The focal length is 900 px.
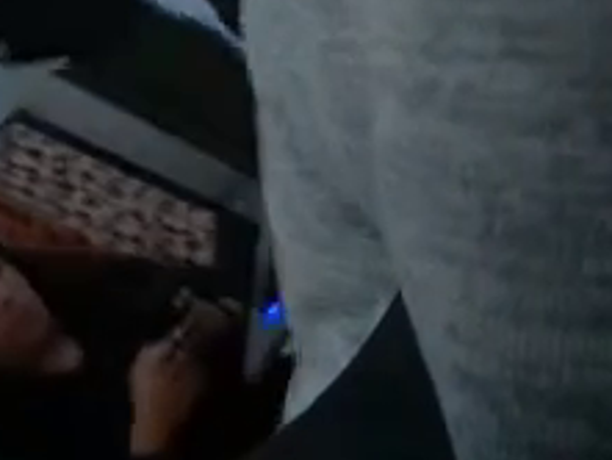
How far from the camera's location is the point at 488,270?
2.49 inches

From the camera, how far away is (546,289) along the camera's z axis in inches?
2.41

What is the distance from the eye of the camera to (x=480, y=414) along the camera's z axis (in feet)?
0.21

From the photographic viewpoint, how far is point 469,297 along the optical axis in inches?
2.52

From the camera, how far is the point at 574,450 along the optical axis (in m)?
0.06

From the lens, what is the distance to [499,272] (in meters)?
0.06
